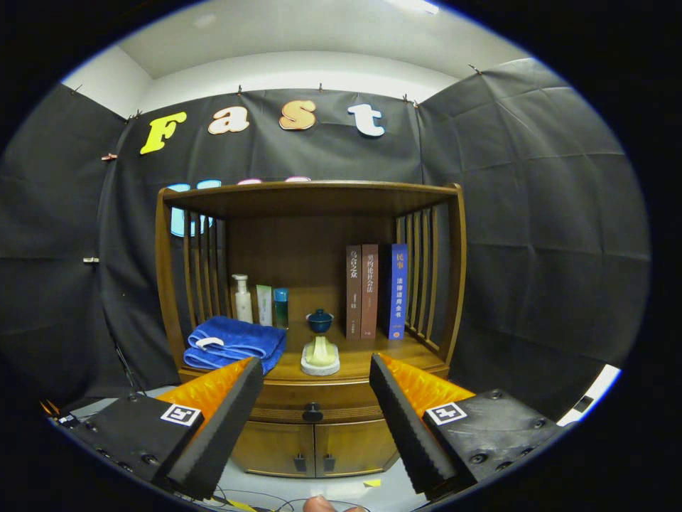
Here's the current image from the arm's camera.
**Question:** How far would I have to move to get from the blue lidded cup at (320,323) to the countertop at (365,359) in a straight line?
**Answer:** 180 mm.

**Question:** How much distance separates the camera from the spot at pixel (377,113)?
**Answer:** 1103 mm.

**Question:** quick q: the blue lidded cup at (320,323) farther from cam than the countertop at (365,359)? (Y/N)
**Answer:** Y.

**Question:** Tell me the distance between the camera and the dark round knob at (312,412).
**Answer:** 327 mm.

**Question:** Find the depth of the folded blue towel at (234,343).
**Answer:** 381 mm.

